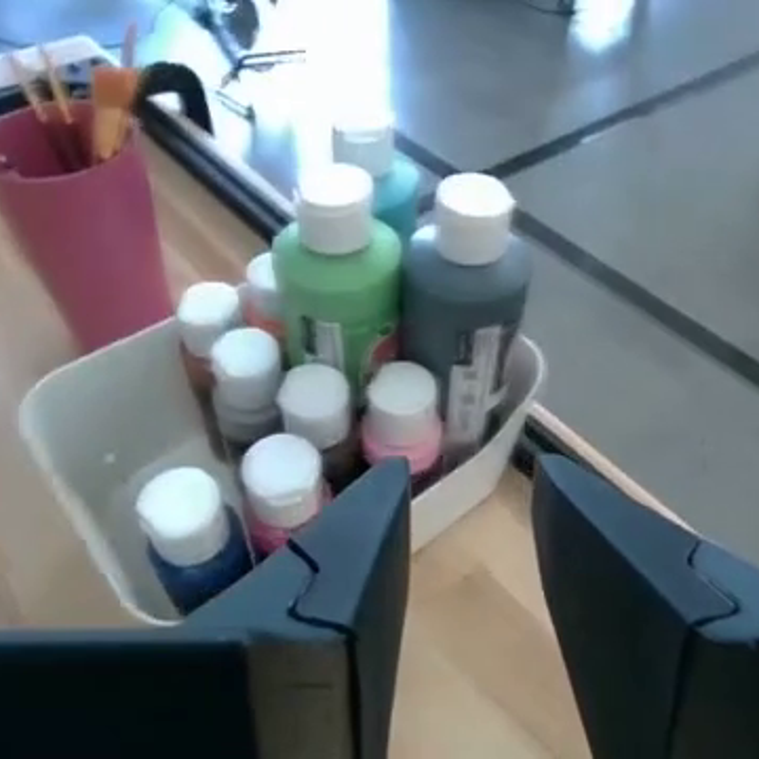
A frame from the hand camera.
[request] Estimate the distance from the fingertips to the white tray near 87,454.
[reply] About 26.7 cm straight-line.
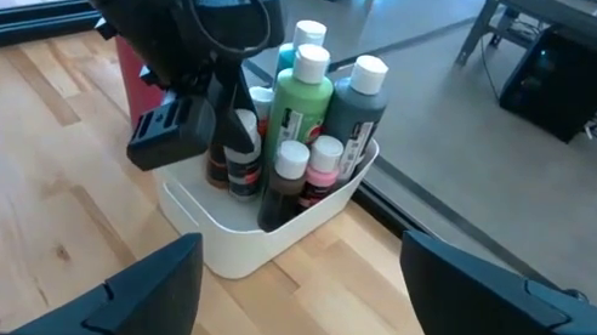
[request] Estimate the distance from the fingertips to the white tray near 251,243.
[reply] About 20.3 cm straight-line.
